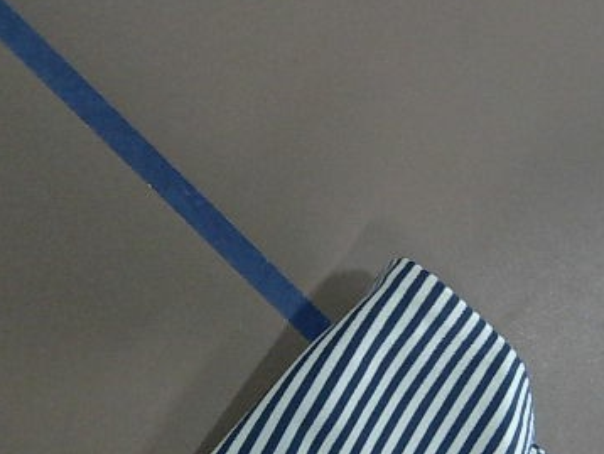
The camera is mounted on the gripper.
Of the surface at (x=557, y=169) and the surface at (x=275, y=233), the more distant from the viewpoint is the surface at (x=557, y=169).
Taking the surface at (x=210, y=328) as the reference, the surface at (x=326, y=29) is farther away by 0.04 metres.
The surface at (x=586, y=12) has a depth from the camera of 0.34 metres.
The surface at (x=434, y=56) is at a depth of 0.31 metres.
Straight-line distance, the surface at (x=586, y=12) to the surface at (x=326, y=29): 0.13 metres.
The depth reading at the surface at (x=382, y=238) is 0.28 metres.
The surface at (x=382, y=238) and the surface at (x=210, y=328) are 0.07 metres apart.
